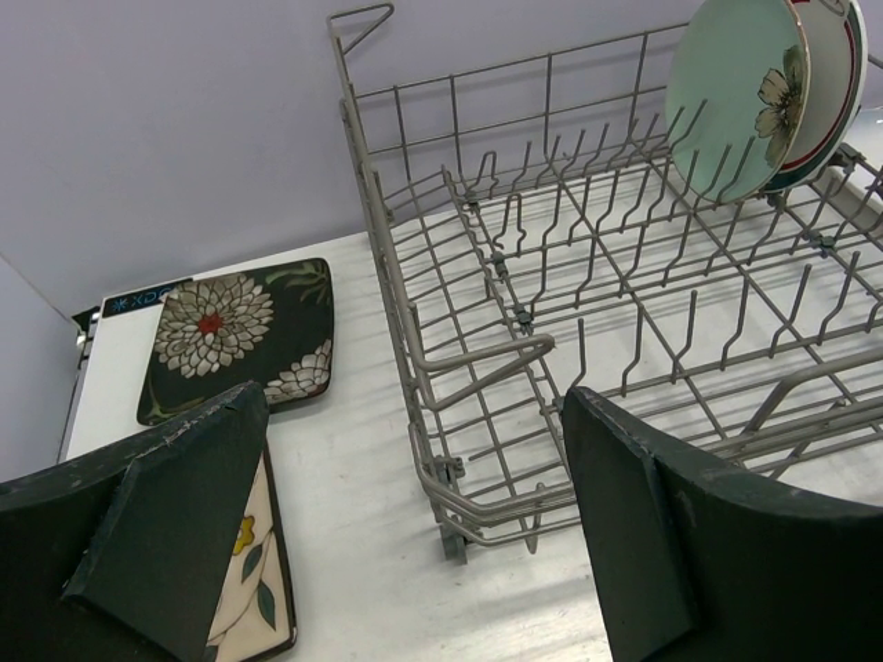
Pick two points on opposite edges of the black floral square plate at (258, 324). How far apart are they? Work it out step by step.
Actual size ≈ 19.4 cm
Opposite edges: (153, 350), (332, 330)
Size in pixels = sqrt((332 - 153)^2 + (350 - 330)^2) = 180 px
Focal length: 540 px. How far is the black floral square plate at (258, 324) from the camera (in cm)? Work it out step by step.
Depth = focal length * actual size / size in pixels = 540 * 19.4 / 180 = 58.2 cm
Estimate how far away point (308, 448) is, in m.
0.493
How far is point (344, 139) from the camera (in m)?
0.591
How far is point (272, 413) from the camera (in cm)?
52.2
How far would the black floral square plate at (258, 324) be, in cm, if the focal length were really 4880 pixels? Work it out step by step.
Depth = focal length * actual size / size in pixels = 4880 * 19.4 / 180 = 526.0 cm
